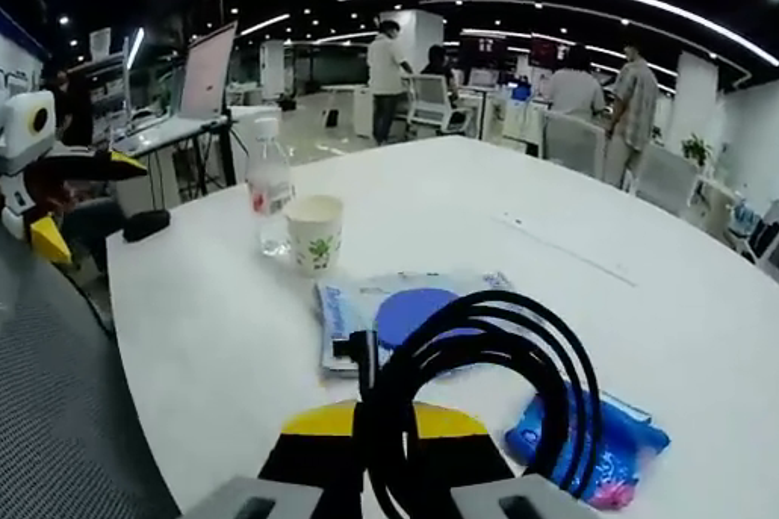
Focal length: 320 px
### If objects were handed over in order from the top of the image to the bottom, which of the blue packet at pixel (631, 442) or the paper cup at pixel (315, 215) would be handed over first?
The paper cup.

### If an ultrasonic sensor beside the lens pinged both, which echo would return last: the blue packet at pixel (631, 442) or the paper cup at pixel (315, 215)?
The paper cup.

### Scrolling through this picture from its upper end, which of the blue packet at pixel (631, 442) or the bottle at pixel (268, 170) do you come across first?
The bottle.

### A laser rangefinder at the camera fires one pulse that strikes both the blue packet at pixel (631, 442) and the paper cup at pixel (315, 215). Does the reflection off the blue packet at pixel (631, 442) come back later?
No.

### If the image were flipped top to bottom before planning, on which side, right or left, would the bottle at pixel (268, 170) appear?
Left.

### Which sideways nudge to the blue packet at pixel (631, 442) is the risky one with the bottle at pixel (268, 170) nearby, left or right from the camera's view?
Left.

